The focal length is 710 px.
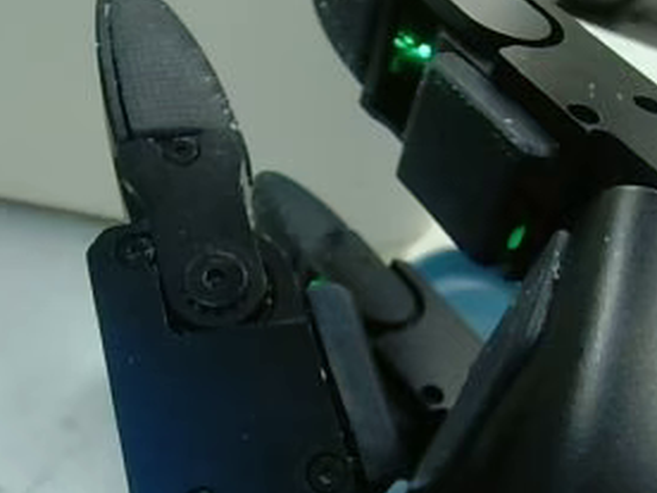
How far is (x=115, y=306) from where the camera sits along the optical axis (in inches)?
3.07

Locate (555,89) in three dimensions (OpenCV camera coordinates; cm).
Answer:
(3.0, -2.0, 9.5)

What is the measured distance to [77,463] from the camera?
0.543ft

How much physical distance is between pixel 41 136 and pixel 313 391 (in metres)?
0.174

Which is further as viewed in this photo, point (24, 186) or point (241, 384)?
point (24, 186)

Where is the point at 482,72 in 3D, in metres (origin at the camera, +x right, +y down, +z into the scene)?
(0.021, -0.023, 0.101)

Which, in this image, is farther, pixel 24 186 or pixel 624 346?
pixel 24 186

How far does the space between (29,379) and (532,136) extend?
0.144 meters

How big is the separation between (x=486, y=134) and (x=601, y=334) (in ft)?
0.126

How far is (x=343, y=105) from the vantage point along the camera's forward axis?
0.666ft

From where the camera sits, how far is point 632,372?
0.197ft

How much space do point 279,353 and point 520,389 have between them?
0.026 meters

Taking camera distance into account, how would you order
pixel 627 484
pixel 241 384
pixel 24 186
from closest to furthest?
pixel 627 484 → pixel 241 384 → pixel 24 186

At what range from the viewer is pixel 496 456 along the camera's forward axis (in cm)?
6.2

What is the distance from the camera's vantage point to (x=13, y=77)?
212 mm

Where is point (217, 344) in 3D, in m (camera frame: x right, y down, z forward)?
(-0.012, 0.010, 0.077)

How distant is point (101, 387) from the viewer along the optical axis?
184 mm

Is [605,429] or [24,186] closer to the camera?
[605,429]

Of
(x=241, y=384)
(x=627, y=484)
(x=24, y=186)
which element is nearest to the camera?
(x=627, y=484)

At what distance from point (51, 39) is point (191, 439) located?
0.162 m

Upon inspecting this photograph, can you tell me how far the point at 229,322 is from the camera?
7.7 cm

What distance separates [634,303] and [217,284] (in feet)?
0.140

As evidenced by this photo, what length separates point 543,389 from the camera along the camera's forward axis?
0.203ft
